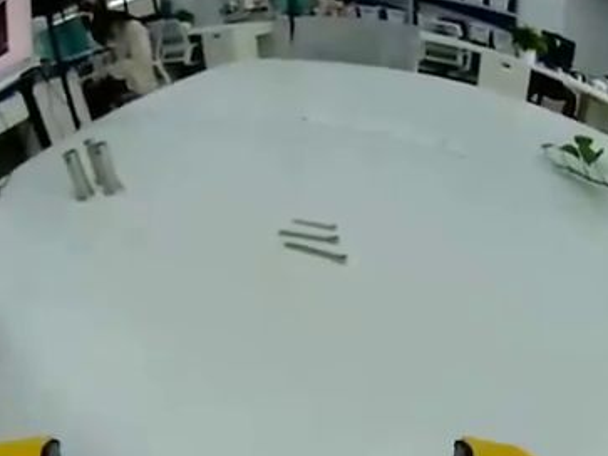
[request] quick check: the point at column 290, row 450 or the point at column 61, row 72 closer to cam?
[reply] The point at column 290, row 450
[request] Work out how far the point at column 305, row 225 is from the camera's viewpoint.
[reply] Around 32cm
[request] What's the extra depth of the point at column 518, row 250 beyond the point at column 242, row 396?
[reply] Around 11cm
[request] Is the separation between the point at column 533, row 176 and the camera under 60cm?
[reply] Yes
